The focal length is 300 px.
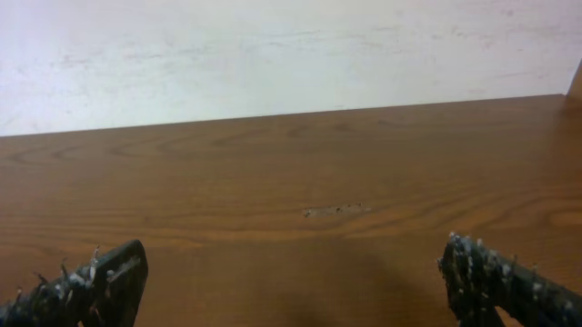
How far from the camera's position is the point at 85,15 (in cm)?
50.1

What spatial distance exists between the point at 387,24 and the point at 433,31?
0.08 metres

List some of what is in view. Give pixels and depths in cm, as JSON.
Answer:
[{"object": "white wall", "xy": [272, 45], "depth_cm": 51.7}]

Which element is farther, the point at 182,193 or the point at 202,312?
the point at 182,193

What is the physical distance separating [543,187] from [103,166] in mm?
630

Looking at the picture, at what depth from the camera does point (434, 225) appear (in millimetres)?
317

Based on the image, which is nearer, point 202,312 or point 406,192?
point 202,312

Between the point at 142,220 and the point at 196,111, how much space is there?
27.8cm

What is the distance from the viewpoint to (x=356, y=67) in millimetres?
531

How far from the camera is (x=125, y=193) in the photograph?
41.8 centimetres

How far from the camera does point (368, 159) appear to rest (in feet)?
1.43

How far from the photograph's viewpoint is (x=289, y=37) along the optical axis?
509mm

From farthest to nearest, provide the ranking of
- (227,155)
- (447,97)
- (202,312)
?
(447,97), (227,155), (202,312)

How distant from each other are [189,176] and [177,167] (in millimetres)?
37

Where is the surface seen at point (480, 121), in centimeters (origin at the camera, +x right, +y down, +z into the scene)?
(33.2, -7.1, 50.6)

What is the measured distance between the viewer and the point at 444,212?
1.092ft

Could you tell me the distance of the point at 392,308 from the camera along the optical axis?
245mm

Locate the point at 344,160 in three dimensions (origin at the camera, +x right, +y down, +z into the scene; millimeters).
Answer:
(83, -3, 440)
